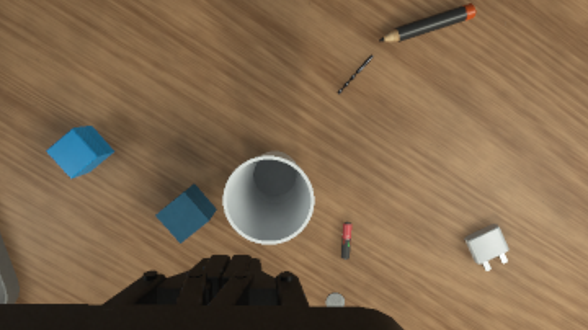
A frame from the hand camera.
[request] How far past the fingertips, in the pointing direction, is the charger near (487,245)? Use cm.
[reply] 29.2
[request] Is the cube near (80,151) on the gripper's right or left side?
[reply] left
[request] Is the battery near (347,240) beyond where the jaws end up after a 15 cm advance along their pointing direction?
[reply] Yes.
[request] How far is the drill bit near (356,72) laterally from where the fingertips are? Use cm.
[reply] right: 9.0
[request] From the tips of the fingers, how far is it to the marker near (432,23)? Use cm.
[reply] 36.2
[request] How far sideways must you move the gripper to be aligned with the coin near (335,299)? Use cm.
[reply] right: 6.9
